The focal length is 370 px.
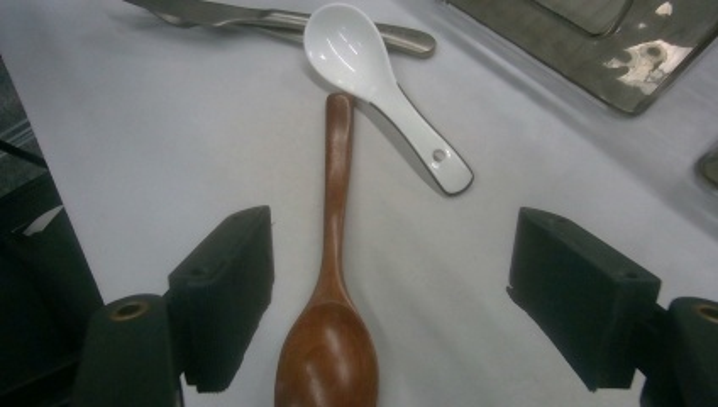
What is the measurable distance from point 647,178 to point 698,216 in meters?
0.026

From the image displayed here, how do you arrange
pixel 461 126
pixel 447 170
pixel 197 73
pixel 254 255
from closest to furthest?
pixel 254 255, pixel 447 170, pixel 461 126, pixel 197 73

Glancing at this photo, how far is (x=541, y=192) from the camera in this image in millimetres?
181

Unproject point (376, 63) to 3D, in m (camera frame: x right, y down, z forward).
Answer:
(0.011, -0.080, 0.208)

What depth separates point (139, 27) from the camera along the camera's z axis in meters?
0.261

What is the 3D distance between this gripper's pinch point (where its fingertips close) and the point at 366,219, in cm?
7.3

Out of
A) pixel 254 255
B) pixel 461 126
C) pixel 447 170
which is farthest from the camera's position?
pixel 461 126

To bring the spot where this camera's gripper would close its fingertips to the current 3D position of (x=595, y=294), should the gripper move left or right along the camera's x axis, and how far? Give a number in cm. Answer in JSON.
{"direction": "right", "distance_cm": 3.6}

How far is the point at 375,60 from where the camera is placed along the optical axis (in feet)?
0.684

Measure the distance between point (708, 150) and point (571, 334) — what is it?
176mm

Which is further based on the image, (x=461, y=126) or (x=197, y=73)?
(x=197, y=73)

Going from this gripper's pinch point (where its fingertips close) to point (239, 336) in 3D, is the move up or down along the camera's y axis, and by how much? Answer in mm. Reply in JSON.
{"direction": "down", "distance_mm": 20}

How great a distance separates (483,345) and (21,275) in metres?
0.282

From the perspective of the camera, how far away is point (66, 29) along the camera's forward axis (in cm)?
26.8

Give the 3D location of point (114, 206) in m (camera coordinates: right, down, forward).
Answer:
(-0.135, 0.001, 0.203)

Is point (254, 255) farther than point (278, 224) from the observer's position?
No

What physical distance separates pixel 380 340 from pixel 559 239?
0.339 feet

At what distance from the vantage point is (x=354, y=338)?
14.7 centimetres

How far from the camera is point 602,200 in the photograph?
0.177 m

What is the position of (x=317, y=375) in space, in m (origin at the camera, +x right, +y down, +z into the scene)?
(-0.015, 0.064, 0.139)

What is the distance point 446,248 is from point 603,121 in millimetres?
112

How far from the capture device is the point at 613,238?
169mm

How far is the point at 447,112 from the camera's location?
0.206m

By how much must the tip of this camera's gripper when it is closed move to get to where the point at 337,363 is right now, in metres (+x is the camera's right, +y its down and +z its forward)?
(-0.017, 0.053, 0.028)

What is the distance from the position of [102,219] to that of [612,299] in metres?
0.229

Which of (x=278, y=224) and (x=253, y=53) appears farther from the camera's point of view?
(x=253, y=53)

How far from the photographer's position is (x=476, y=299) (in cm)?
16.4
